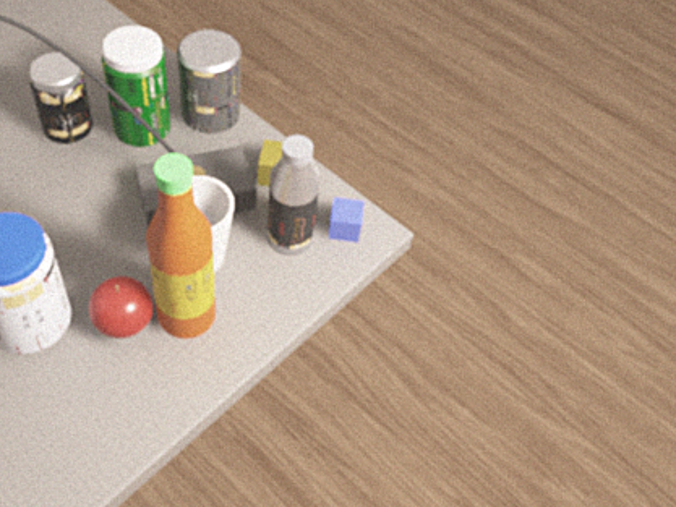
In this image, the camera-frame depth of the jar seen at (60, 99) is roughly 34.8 inches.
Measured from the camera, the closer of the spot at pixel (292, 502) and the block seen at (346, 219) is the block seen at (346, 219).
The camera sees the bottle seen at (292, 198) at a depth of 31.7 inches.
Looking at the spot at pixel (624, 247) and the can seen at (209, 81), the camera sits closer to the can seen at (209, 81).
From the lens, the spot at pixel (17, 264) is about 27.2 inches away.
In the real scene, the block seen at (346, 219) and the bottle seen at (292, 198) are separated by 3.8 inches, point to point.
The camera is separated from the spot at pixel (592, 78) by 97.8 inches.
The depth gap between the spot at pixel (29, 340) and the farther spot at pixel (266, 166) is 5.7 inches.
